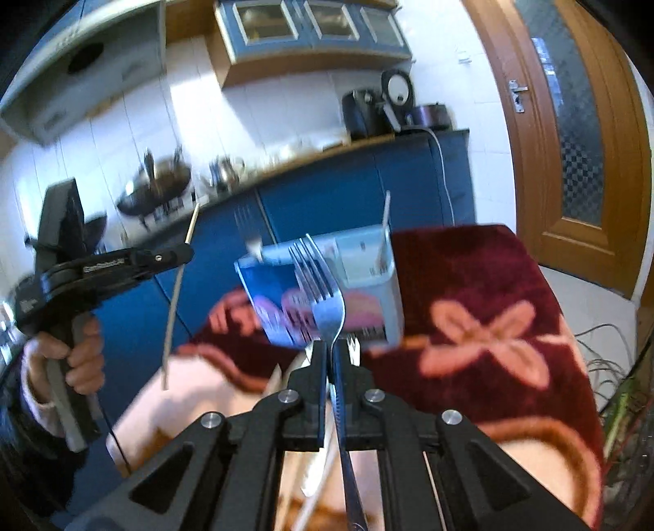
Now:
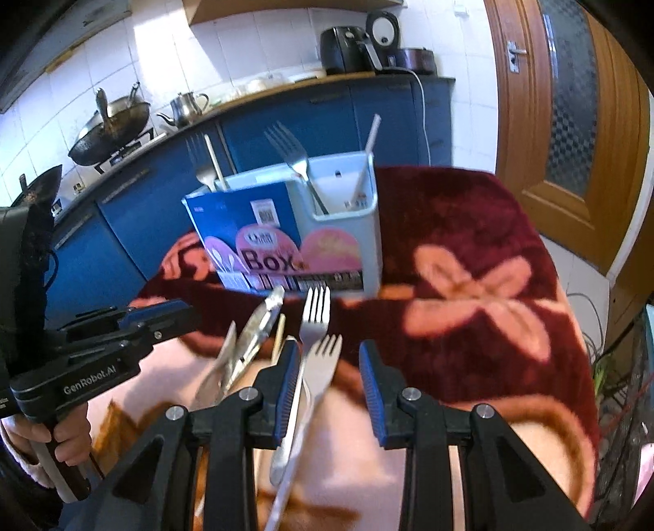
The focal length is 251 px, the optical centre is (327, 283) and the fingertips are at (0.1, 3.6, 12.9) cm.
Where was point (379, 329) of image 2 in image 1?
[399, 372]
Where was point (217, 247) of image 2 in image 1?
[266, 307]
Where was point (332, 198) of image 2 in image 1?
[359, 267]
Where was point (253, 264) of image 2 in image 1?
[296, 322]
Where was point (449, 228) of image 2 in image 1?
[461, 282]
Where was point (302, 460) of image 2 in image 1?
[331, 475]
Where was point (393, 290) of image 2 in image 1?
[412, 340]
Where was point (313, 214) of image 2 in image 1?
[344, 281]
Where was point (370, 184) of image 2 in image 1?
[388, 254]
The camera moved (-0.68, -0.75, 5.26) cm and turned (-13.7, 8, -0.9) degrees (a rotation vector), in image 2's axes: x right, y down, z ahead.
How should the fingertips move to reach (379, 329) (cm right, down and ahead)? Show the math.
Match in image 1: (399, 372)
Lens distortion: too large to triangulate
Depth ≈ 20.2 cm
Right of the camera ≈ 4.3 cm
Down from the camera ≈ 3.8 cm
From the fingertips = (right, down, depth) - fingertips = (4.3, 3.8, 20.2) - (0.1, 3.6, 12.9) = (4.2, 0.2, 7.3) cm
If I closed now, would that point be between the fingertips? no
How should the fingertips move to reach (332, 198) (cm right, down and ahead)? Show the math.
Match in image 1: (359, 267)
Lens distortion: small
Corrected for the turn = (359, 267) rotated by (13.7, -8, 0.9) degrees = (325, 205)
Disparity in x = 325 - 332 = -7 px, too small to triangulate
Depth ≈ 23.5 cm
Right of the camera ≈ 0.4 cm
Down from the camera ≈ -8.2 cm
From the fingertips = (right, down, depth) - fingertips = (0.4, -8.2, 23.5) - (0.1, 3.6, 12.9) = (0.3, -11.8, 10.6) cm
If I closed now, would that point be between the fingertips? no
